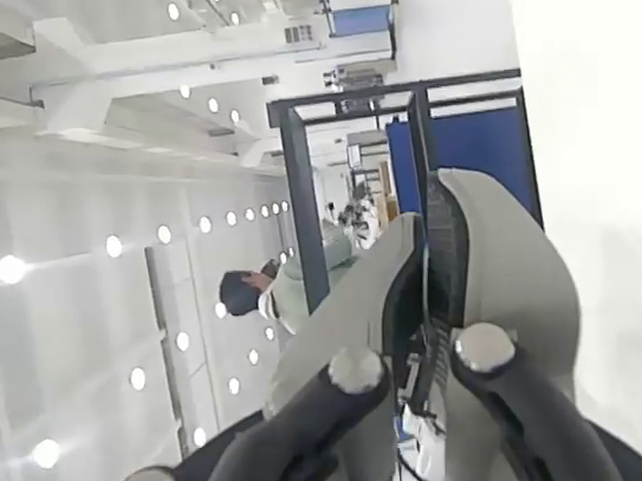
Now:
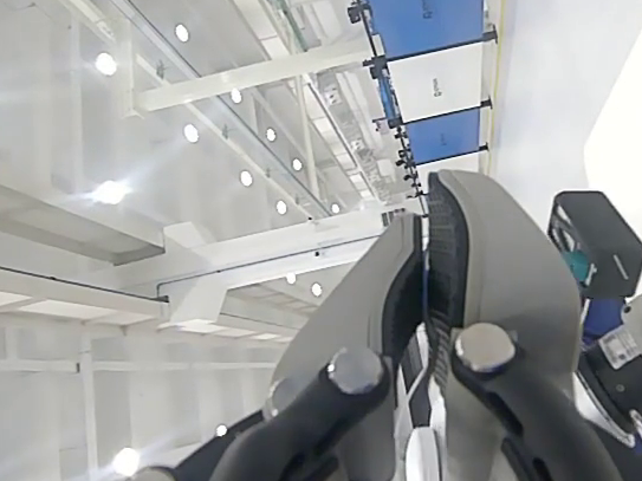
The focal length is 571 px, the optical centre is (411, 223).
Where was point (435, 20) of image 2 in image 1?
out of view
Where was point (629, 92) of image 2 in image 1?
out of view
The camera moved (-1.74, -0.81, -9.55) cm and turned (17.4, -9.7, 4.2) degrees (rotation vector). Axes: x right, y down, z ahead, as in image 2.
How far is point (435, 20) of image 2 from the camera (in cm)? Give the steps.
Same point in image 1: out of view, so can't triangulate
Estimated depth ≈ 478.2 cm
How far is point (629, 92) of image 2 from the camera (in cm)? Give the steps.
Same point in image 1: out of view, so can't triangulate
Estimated depth ≈ 66.8 cm
